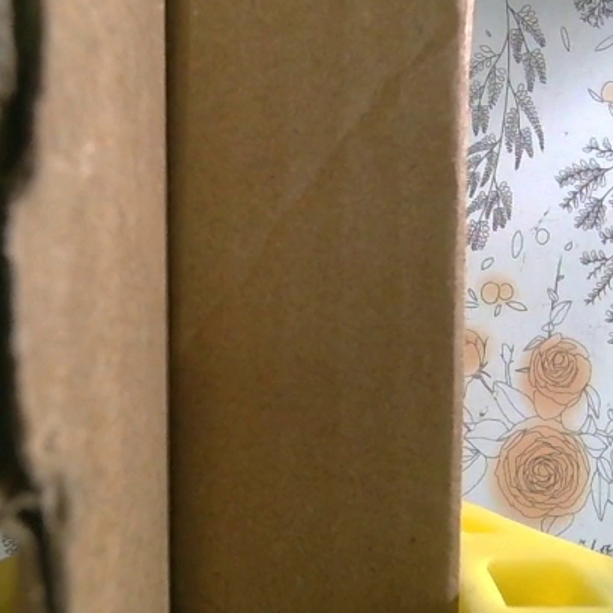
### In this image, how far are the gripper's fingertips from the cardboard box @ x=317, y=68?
Roughly 6.9 centimetres.

